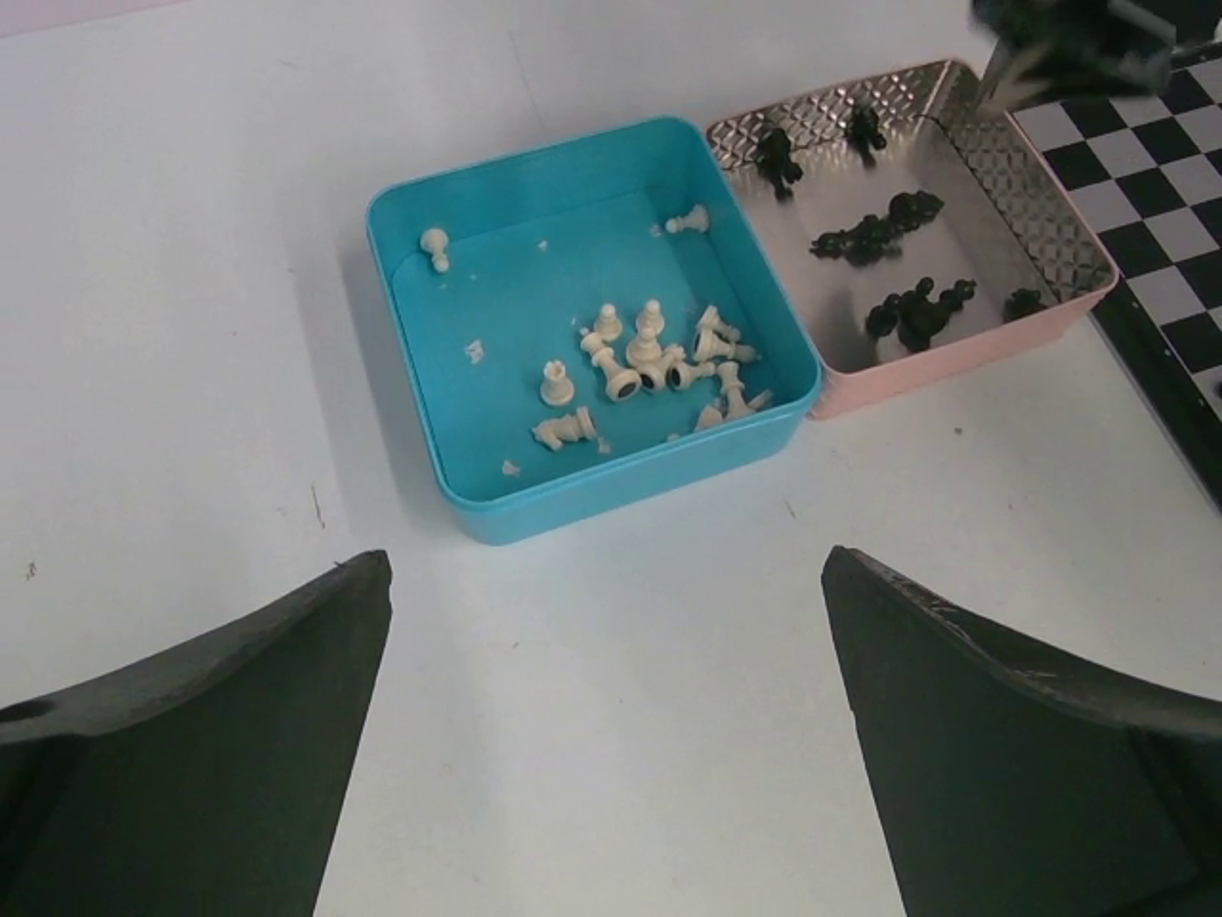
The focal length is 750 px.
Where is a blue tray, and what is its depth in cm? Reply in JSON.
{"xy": [554, 228], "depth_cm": 43.6}
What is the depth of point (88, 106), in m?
0.469
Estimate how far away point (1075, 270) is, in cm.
40.6
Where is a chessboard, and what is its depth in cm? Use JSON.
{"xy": [1135, 161], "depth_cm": 44.7}
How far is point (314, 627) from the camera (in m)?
0.110
